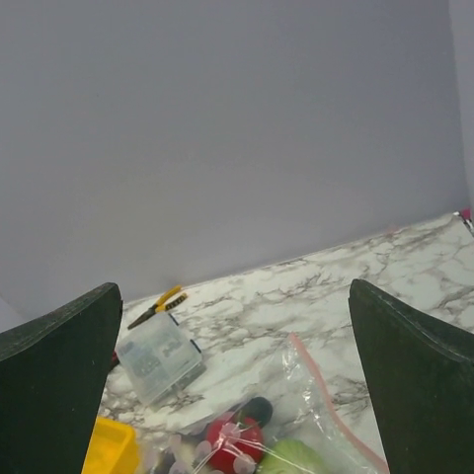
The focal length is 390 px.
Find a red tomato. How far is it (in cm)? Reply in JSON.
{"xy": [234, 441], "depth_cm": 48.5}
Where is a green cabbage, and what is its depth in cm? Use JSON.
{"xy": [289, 456], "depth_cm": 48.4}
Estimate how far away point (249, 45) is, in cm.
67.0
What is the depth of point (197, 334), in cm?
84.4
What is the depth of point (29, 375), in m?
0.086
